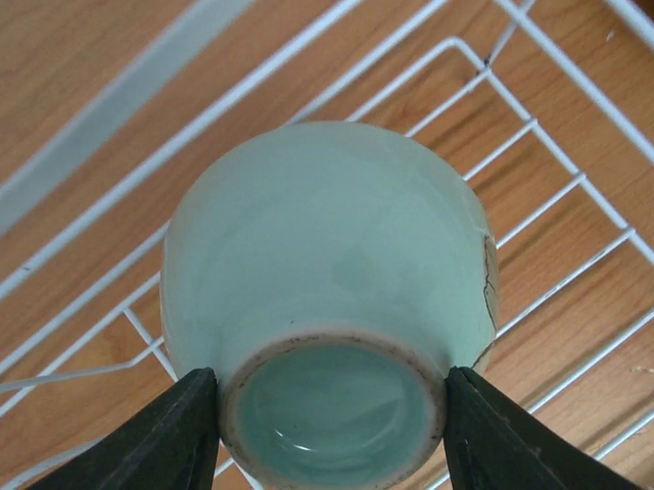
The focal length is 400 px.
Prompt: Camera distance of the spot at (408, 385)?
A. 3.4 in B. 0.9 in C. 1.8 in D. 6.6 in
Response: A

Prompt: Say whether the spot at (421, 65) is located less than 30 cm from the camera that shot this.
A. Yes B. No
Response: A

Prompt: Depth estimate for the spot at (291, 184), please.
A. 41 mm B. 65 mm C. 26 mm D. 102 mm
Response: D

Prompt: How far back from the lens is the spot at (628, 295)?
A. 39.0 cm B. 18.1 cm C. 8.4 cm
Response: B

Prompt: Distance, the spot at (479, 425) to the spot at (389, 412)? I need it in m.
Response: 0.026 m.

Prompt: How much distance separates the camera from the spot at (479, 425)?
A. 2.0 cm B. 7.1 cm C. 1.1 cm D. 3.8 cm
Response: B

